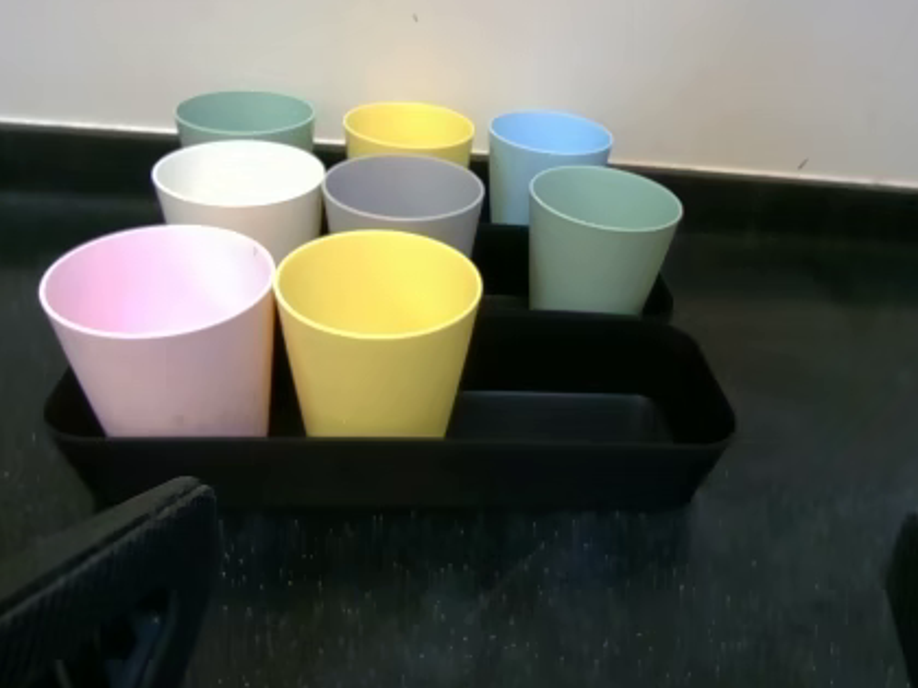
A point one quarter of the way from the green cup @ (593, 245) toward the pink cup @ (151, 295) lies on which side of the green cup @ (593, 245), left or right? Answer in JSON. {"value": "left"}
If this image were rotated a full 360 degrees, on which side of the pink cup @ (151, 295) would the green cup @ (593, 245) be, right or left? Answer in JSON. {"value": "right"}
